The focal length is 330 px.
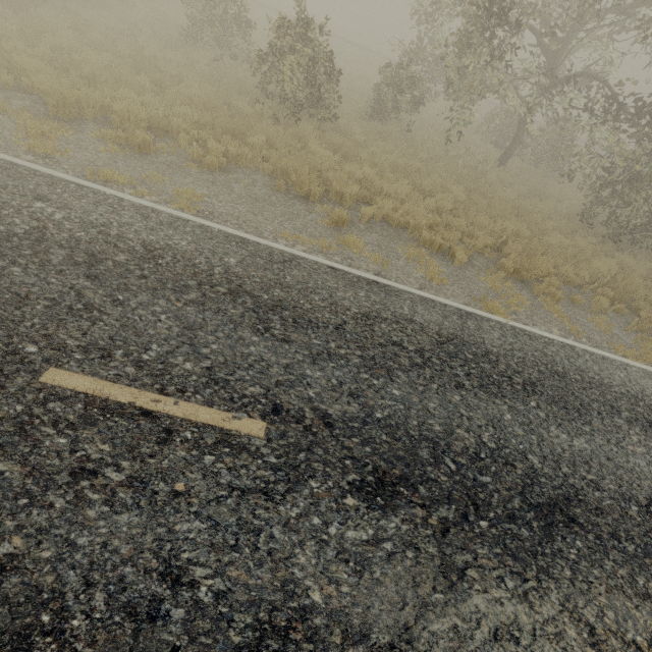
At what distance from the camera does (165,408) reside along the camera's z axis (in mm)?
3332

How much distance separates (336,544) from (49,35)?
14862 mm

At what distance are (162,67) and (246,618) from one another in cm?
1418

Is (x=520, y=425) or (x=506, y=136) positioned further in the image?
(x=506, y=136)

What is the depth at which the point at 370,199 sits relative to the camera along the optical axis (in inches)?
383

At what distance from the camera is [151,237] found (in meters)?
5.11

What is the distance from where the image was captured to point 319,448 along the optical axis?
3.52m

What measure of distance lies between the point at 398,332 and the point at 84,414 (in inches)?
165

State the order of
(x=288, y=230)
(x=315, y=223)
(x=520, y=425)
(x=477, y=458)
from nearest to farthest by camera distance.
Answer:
(x=477, y=458) → (x=520, y=425) → (x=288, y=230) → (x=315, y=223)

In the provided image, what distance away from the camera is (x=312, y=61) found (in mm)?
10117

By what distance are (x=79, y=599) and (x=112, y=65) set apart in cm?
1340

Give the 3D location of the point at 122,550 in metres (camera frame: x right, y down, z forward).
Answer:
(-1.57, 1.74, 2.52)

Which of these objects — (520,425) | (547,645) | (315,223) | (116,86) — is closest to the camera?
(547,645)

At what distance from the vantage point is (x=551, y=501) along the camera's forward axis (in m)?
3.93

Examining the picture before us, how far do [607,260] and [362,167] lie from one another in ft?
27.9

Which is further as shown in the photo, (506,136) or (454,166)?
(506,136)

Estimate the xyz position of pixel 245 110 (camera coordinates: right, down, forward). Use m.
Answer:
(-2.55, -6.78, 10.26)

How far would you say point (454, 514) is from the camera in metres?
3.47

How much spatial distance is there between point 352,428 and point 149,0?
26661mm

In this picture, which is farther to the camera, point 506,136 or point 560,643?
point 506,136

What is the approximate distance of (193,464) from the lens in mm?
3064

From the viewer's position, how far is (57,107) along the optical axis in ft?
22.7

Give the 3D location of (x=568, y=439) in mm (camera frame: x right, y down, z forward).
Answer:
(3537, 1654, 4746)
